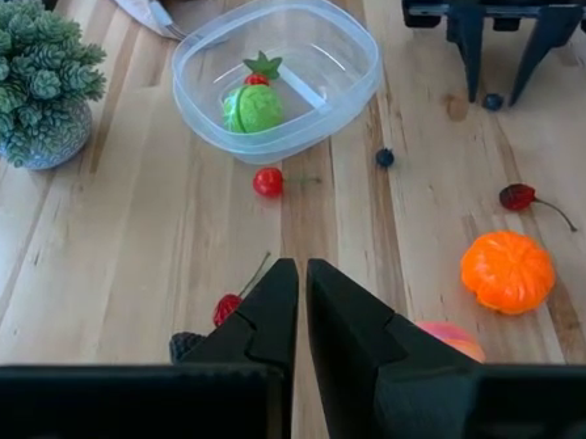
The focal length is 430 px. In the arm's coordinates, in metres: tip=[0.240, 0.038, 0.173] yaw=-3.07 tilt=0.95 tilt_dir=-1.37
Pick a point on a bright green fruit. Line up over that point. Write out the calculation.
Bright green fruit: pixel (248, 109)
Going straight down, the gripper lands at: (341, 404)
Error right in the image ≈ -0.054 m
Error up in the image ≈ 0.222 m
Image right, in the arm's axes = (cos(yaw), sin(yaw)) = (cos(-3.07), sin(-3.07)) = (-0.997, -0.072)
Image up, in the arm's axes = (-sin(yaw), cos(yaw)) = (0.072, -0.997)
Move = error right * image right + error up * image up = -0.054 * (-0.997, -0.072) + 0.222 * (0.072, -0.997) = (0.070, -0.217) m
Target = tip + move = (0.240, 0.038) + (0.070, -0.217) = (0.310, -0.179) m
Length of the move = sqrt(0.070^2 + (-0.217)^2) = 0.228 m
Lined up to begin with (within 0.02 m)? 0.228 >= 0.02, so no
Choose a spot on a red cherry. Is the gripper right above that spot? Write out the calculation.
Red cherry: pixel (266, 182)
Going straight down, the gripper lands at: (341, 404)
Error right in the image ≈ -0.044 m
Error up in the image ≈ 0.165 m
Image right, in the arm's axes = (cos(yaw), sin(yaw)) = (cos(-3.07), sin(-3.07)) = (-0.997, -0.072)
Image up, in the arm's axes = (-sin(yaw), cos(yaw)) = (0.072, -0.997)
Move = error right * image right + error up * image up = -0.044 * (-0.997, -0.072) + 0.165 * (0.072, -0.997) = (0.056, -0.161) m
Target = tip + move = (0.240, 0.038) + (0.056, -0.161) = (0.296, -0.123) m
Length of the move = sqrt(0.056^2 + (-0.161)^2) = 0.170 m
Lined up (within 0.02 m)? 0.170 >= 0.02, so no
